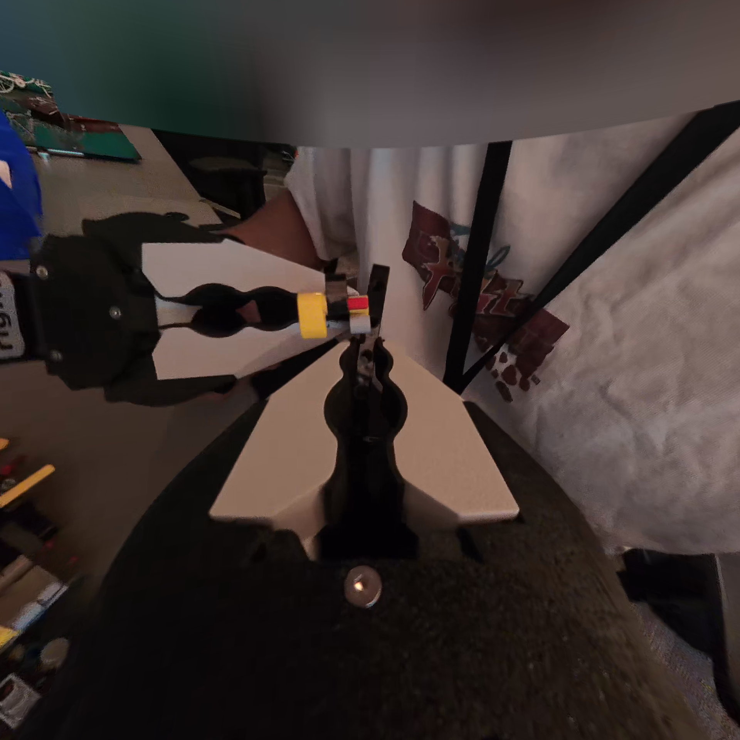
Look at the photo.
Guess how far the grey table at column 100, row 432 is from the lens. 22.1 cm
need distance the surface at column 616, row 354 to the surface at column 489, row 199 13.0 cm
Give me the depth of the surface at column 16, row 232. 31.5 cm
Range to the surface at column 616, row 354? 19.0 cm
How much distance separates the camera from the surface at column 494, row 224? 22.0 cm
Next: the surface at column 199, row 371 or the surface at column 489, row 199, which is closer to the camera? The surface at column 199, row 371
